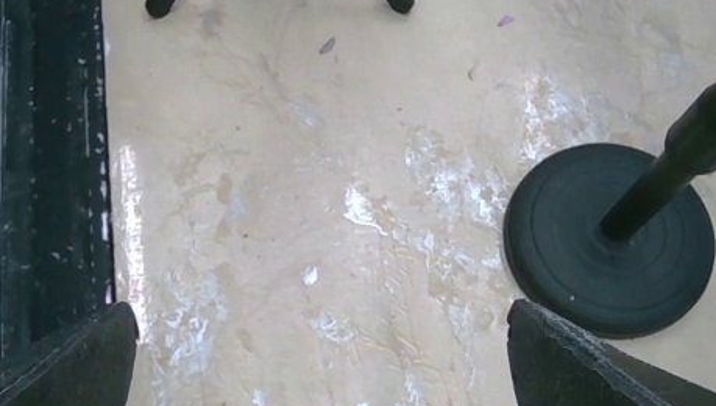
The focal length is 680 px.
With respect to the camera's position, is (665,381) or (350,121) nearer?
(665,381)

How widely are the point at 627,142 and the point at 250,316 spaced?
23.9 cm

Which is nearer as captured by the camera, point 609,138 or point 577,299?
point 577,299

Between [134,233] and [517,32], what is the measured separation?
0.264m

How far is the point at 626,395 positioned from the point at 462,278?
280 millimetres

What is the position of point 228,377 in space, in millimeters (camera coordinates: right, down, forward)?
(-68, 91, 349)

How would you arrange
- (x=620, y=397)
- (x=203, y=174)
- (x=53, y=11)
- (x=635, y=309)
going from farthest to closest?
(x=53, y=11) > (x=203, y=174) > (x=635, y=309) > (x=620, y=397)

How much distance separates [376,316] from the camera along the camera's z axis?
0.362 metres

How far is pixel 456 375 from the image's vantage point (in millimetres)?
350

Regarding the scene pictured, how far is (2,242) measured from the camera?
37.3 centimetres

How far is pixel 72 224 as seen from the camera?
37.9 cm

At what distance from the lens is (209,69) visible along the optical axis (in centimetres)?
42.4

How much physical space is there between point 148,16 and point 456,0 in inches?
7.83

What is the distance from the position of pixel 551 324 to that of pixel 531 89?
1.033 feet

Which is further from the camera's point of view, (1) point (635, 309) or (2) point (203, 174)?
(2) point (203, 174)

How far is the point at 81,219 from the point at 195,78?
11.1cm

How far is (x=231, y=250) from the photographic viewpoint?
1.235 feet

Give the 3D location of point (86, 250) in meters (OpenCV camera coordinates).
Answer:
(-0.153, 0.027, 0.373)

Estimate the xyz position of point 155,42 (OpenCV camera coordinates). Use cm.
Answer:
(-13.0, -10.2, 43.2)

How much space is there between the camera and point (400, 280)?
37.0cm

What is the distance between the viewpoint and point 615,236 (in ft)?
1.174

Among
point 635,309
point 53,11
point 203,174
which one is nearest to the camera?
point 635,309

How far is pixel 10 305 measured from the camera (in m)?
0.359
